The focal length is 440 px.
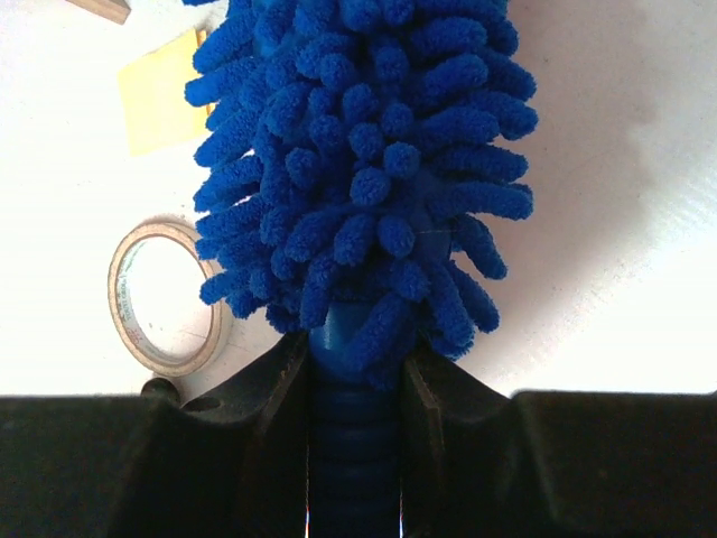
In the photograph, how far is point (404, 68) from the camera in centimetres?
9.7

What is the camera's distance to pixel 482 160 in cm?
10.2

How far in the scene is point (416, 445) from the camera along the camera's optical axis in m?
0.083

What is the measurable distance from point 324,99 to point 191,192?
0.182 metres

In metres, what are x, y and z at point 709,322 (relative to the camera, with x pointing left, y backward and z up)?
(-0.129, -0.160, -0.020)

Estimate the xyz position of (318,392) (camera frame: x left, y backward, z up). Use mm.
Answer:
(10, -106, -30)

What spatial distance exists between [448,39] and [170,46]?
202 millimetres

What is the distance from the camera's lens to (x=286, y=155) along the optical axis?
101 mm

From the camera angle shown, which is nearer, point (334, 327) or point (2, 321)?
point (334, 327)

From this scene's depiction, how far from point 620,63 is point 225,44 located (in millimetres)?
143

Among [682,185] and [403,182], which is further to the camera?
[682,185]

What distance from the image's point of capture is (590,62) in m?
0.167

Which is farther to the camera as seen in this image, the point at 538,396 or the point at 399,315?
the point at 399,315

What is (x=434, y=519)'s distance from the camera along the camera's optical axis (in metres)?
0.072

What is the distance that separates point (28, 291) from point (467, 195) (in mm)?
357

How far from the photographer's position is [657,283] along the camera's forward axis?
16.6 centimetres

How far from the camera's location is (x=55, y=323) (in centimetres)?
31.8
